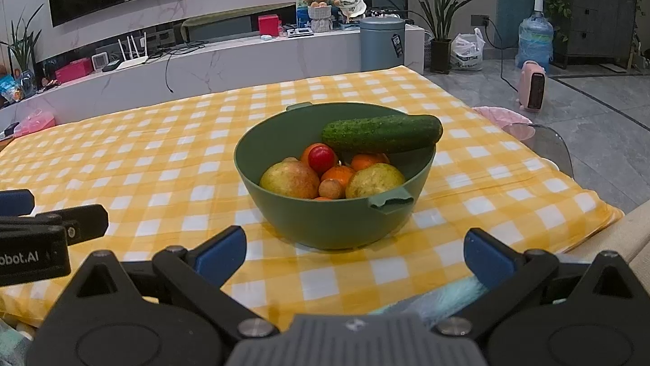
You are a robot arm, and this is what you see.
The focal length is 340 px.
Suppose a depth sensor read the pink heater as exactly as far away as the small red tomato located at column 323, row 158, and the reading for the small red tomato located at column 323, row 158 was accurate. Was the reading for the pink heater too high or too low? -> Too low.
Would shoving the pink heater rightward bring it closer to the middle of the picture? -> No.
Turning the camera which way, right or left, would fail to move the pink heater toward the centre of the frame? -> Left.
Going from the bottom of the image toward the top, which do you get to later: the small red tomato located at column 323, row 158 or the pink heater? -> The pink heater.
